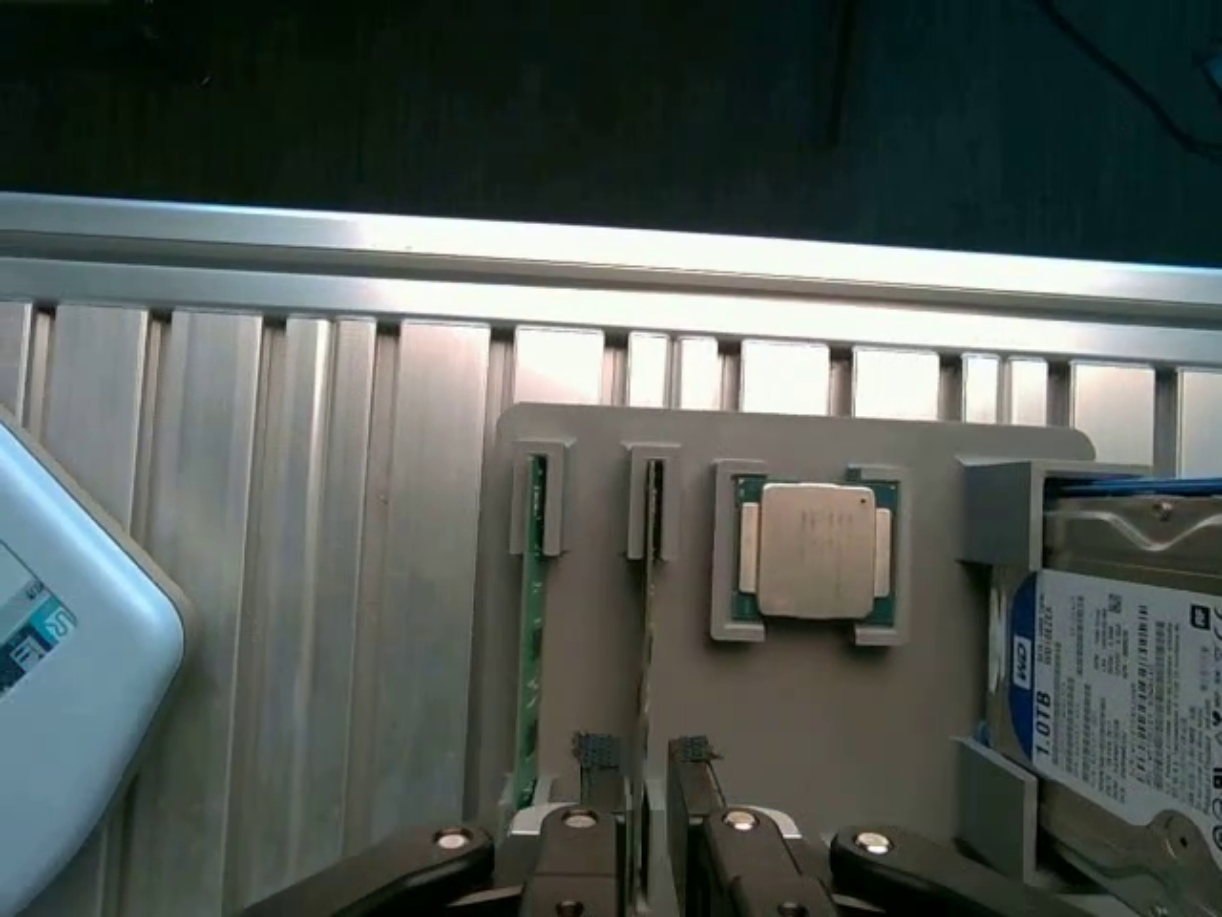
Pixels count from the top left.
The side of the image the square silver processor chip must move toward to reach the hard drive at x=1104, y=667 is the right.
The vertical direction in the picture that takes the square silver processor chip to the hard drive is down.
